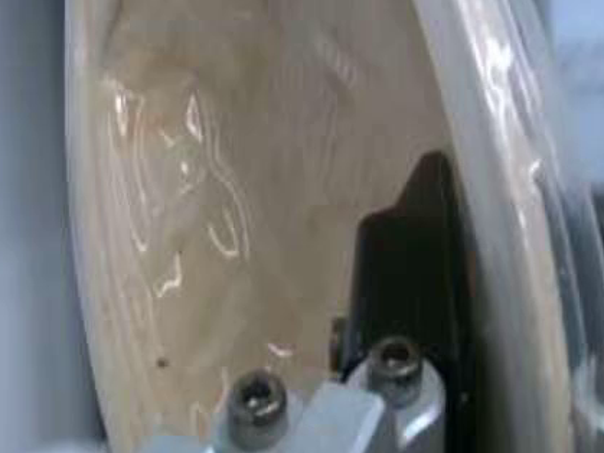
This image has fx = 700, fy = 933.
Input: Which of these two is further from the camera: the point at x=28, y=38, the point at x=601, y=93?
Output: the point at x=601, y=93
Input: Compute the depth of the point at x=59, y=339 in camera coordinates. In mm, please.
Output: 933 mm
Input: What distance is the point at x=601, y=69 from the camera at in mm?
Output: 2380 mm
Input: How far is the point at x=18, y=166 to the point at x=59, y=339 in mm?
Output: 176 mm
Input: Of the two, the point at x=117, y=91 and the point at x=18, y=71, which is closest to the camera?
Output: the point at x=117, y=91
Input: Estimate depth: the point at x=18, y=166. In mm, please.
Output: 859 mm
